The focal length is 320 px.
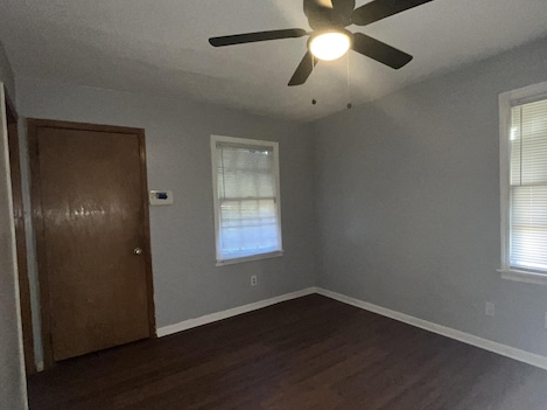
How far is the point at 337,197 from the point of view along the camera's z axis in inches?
161

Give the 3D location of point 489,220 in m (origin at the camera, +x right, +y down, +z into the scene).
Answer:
(1.83, 0.13, 2.60)

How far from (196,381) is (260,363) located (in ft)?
1.71

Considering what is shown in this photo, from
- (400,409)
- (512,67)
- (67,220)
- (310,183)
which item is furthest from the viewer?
(310,183)

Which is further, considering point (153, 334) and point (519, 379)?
point (153, 334)

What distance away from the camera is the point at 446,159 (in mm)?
2873

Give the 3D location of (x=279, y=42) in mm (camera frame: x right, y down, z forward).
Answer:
(49, -1112, 2247)

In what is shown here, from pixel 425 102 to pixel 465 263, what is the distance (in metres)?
1.56

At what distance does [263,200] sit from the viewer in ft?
13.2

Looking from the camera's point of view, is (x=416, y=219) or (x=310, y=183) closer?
(x=416, y=219)

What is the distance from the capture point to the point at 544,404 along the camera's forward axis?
189 centimetres

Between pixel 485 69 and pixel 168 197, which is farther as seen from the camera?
pixel 168 197

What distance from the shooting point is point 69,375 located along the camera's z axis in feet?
8.64

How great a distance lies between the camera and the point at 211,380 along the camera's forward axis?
242 centimetres

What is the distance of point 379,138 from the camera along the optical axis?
3.48m

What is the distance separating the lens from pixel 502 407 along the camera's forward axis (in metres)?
1.90

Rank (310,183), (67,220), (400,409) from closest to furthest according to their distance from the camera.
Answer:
(400,409), (67,220), (310,183)

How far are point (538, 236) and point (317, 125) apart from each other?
9.13 feet

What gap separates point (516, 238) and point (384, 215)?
1.26 metres

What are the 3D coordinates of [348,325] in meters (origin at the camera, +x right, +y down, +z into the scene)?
(0.80, 1.27, 3.28)

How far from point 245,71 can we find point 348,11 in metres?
1.40

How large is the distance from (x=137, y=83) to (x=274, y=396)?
9.27 feet

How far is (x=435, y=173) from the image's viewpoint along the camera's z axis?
2961mm
